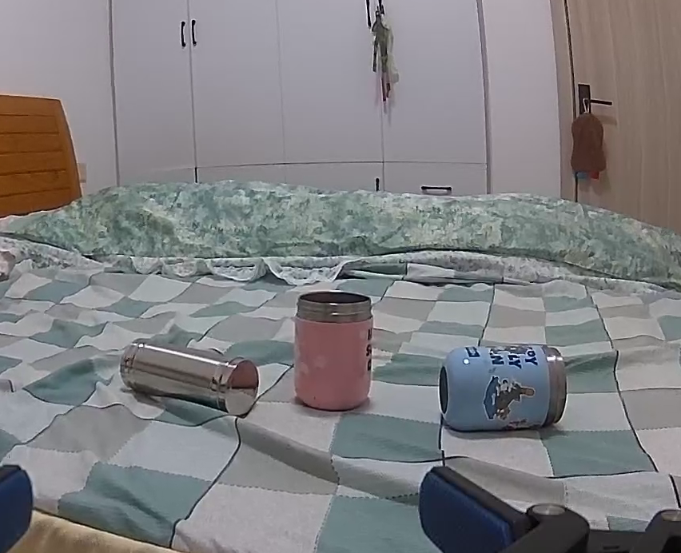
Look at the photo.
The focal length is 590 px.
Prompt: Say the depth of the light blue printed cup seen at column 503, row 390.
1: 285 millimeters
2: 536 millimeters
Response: 2: 536 millimeters

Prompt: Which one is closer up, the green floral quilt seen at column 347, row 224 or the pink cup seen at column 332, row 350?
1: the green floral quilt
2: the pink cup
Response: 2: the pink cup

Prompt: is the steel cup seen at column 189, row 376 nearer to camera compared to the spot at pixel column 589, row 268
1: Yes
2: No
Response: 1: Yes

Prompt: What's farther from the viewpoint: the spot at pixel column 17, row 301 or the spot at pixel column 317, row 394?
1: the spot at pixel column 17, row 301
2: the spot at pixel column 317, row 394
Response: 1: the spot at pixel column 17, row 301

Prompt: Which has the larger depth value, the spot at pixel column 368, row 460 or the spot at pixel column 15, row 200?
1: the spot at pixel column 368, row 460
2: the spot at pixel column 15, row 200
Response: 2: the spot at pixel column 15, row 200

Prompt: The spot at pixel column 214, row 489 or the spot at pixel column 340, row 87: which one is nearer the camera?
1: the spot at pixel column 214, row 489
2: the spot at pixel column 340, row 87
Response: 1: the spot at pixel column 214, row 489

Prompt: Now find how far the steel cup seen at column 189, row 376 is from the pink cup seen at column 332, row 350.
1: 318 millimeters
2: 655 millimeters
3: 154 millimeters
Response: 3: 154 millimeters

